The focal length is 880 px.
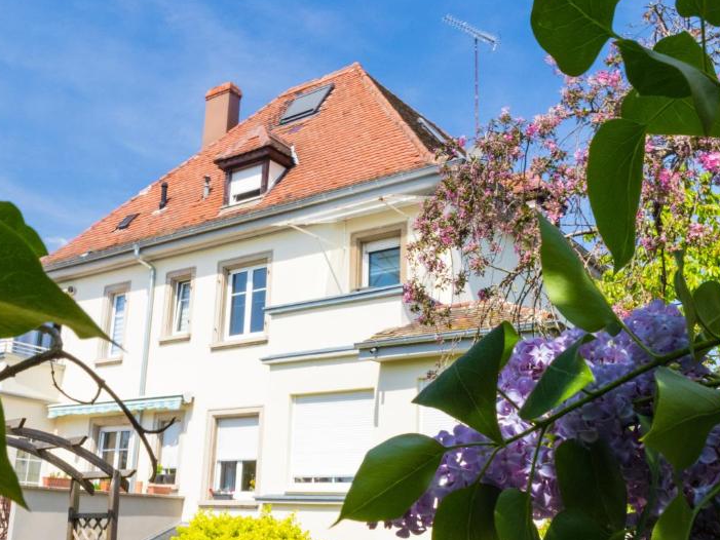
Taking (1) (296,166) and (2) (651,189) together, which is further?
(1) (296,166)

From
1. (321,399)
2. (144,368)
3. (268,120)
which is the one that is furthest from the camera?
(268,120)

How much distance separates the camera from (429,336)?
37.9 ft

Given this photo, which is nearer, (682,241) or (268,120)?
(682,241)

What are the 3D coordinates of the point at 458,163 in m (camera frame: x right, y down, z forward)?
(1.00, -1.08, 9.02)

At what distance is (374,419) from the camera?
12738mm

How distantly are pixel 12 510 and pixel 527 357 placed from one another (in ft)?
46.6

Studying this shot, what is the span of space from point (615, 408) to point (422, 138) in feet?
50.8

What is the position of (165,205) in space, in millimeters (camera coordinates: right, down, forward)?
(-4172, -1380, 18891)

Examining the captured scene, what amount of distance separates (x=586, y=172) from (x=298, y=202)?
47.4 ft

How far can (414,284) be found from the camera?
944 cm

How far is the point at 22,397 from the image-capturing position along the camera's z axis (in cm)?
1745

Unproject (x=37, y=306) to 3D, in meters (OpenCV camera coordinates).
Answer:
(-0.09, 0.01, 0.24)

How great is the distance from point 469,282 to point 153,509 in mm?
6534

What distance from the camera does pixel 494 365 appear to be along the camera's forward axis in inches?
24.3

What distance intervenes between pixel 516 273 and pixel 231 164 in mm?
10263

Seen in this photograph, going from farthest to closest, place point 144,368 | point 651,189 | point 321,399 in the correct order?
point 144,368 → point 321,399 → point 651,189

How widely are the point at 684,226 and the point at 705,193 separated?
0.66 meters

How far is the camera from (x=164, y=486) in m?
14.8

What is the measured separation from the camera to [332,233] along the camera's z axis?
577 inches

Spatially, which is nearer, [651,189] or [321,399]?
[651,189]

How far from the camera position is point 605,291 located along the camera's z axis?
866 centimetres

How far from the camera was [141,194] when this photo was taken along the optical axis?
20339 mm
